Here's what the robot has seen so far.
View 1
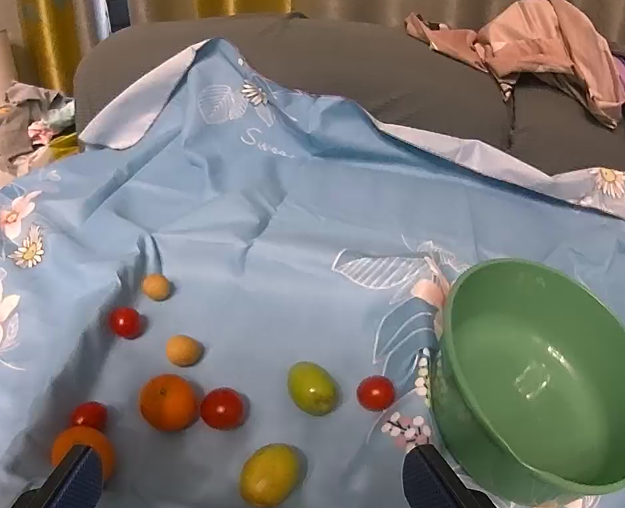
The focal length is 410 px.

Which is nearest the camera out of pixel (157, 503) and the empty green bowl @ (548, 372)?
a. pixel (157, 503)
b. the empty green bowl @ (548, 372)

a.

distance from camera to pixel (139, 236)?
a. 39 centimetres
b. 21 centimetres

a.

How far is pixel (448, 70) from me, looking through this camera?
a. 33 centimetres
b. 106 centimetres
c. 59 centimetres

c.

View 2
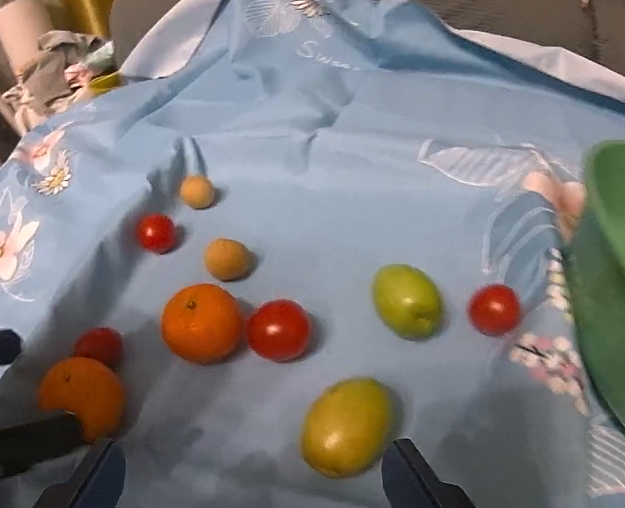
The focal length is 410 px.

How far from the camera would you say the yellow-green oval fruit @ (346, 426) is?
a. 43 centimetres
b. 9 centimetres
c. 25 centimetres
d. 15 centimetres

d.

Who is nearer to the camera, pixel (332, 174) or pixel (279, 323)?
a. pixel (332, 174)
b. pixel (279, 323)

b.

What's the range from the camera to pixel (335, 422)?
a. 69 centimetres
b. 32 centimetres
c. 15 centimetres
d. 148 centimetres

c.

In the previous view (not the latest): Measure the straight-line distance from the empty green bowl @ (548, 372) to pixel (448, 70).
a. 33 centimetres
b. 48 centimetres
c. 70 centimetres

b.

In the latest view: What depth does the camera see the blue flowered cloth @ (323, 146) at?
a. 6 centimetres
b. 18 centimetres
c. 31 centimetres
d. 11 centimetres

c.

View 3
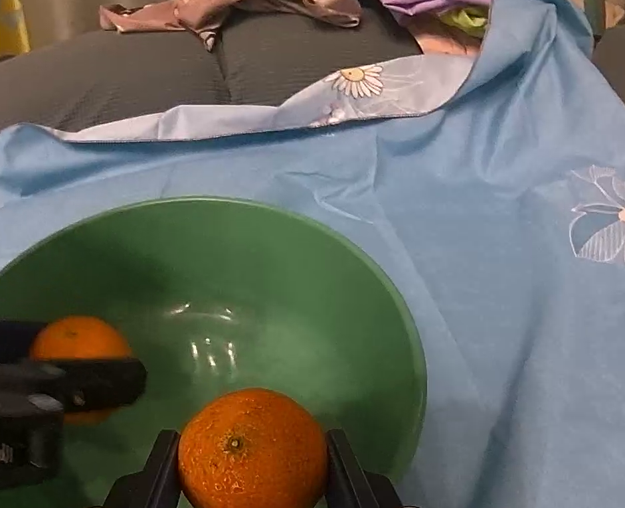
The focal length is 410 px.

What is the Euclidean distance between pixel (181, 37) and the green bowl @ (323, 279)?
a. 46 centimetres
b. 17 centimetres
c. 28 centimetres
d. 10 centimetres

a.

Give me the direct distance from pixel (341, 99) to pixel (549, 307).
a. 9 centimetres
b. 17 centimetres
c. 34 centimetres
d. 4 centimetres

c.

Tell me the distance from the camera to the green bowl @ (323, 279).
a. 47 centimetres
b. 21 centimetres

b.

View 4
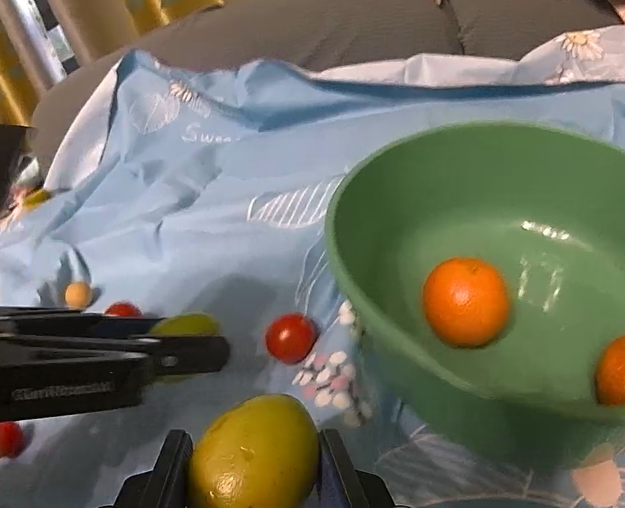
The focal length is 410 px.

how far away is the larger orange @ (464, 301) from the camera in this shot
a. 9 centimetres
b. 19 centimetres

b.

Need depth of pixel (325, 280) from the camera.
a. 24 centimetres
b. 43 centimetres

a.

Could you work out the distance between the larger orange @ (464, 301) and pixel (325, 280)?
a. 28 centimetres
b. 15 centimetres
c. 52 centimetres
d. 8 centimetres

d.

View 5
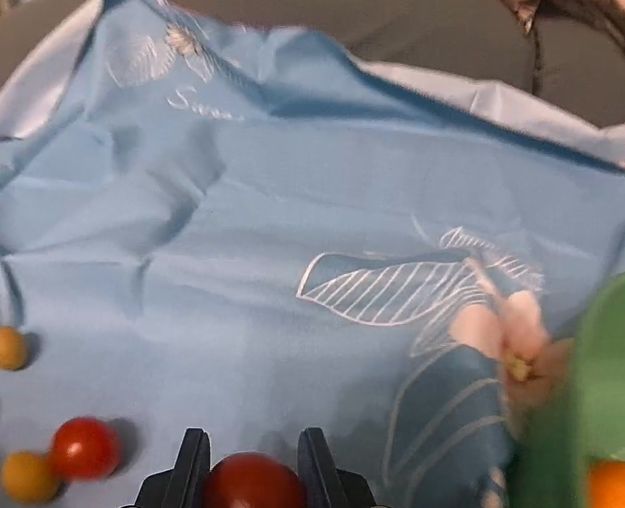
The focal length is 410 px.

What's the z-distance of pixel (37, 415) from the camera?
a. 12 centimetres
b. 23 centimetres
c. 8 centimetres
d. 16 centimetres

d.

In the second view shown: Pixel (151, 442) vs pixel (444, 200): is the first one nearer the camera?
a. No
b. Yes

b.

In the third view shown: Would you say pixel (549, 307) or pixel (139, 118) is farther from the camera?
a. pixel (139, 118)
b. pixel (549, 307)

a.

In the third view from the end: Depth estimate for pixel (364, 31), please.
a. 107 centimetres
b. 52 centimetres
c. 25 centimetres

b.

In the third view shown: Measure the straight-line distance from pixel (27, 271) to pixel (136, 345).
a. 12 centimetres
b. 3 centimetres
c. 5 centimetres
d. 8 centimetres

d.

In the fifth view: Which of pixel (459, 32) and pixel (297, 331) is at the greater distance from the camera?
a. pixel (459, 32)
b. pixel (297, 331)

a.

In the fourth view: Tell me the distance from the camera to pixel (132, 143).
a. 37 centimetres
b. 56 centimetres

b.

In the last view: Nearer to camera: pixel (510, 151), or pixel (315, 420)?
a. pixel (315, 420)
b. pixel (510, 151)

a.

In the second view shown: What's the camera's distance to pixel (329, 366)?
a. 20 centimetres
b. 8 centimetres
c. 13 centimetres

a.

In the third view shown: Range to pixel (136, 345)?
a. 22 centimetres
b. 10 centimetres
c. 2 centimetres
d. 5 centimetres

a.

